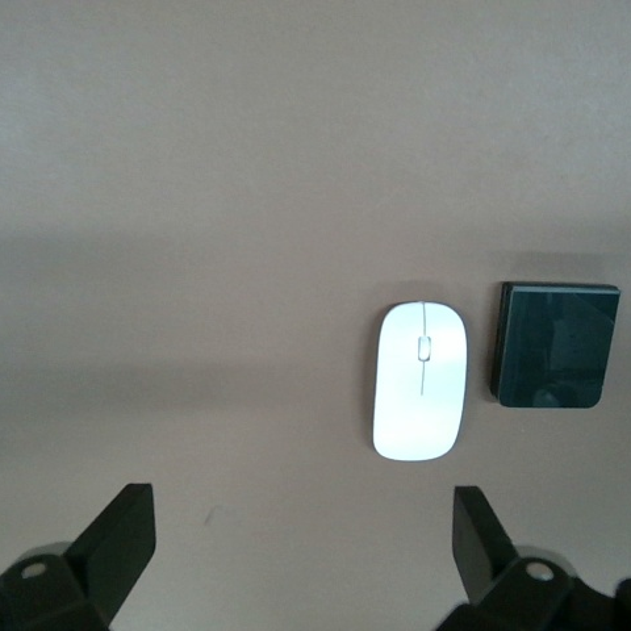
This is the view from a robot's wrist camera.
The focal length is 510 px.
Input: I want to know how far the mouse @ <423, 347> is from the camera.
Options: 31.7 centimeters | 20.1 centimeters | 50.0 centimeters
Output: 31.7 centimeters
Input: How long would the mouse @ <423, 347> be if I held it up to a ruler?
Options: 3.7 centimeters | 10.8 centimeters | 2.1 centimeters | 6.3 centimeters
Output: 10.8 centimeters
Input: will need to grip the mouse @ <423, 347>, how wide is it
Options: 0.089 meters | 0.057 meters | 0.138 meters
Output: 0.057 meters
